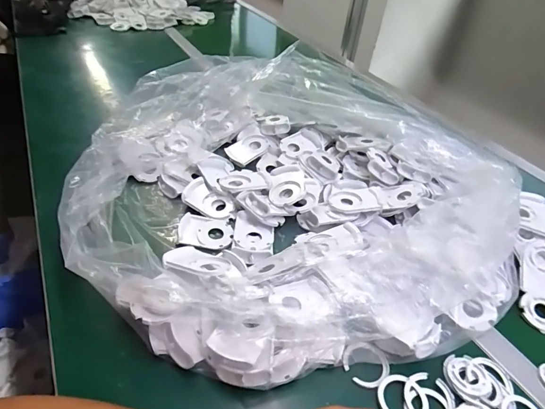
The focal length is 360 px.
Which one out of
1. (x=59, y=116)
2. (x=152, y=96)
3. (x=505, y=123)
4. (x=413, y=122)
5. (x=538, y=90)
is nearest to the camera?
(x=413, y=122)

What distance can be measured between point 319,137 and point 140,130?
13.42 inches

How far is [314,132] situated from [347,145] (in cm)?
8.9

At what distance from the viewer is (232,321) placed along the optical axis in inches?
14.79

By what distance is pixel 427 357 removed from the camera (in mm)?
412

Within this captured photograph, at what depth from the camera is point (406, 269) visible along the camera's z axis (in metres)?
0.452

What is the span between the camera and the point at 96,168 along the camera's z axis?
54.9 centimetres

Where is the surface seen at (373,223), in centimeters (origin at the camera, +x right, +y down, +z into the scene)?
(15.7, 3.0, 56.3)

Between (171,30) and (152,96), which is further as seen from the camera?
(171,30)

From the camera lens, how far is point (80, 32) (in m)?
1.255

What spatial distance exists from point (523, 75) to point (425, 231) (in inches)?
75.93

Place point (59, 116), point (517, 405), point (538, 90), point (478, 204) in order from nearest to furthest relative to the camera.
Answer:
1. point (517, 405)
2. point (478, 204)
3. point (59, 116)
4. point (538, 90)

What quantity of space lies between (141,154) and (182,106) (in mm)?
167

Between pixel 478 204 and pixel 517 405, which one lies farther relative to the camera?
pixel 478 204

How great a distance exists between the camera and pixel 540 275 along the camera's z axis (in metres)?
0.507

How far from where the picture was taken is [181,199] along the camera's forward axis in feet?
1.930

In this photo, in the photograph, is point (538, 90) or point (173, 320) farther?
point (538, 90)

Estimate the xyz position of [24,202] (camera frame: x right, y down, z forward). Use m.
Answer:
(-1.319, -0.009, 1.939)

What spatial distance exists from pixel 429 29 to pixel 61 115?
1.846 m

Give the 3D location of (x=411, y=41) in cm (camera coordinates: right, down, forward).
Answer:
(75.2, -88.5, 197.4)

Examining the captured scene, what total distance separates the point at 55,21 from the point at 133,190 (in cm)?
98.2

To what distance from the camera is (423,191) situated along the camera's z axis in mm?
602

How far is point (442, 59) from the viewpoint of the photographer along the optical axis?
201.5 centimetres
